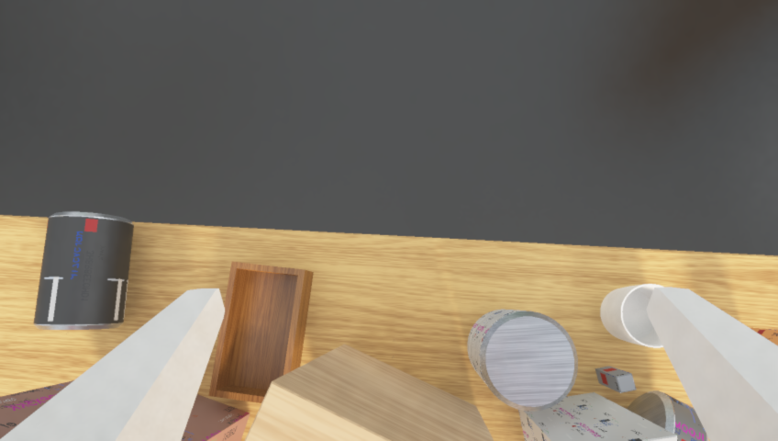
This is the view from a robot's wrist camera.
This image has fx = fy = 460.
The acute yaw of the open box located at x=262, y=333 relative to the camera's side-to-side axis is 83 deg.
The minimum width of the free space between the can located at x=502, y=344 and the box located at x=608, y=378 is 5.0 cm.
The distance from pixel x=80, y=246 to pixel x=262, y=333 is 18.9 cm.
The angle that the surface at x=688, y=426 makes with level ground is 37 deg.
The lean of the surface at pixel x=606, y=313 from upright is 3 deg.
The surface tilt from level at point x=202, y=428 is 90 deg.
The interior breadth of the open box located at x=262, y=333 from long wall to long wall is 6.2 cm.
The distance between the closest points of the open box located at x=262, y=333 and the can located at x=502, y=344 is 16.4 cm.
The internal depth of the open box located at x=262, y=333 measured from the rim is 3.0 cm.
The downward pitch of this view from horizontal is 79 deg.
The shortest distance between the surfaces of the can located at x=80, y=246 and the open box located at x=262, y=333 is 10.4 cm.
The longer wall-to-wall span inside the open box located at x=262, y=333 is 11.5 cm.
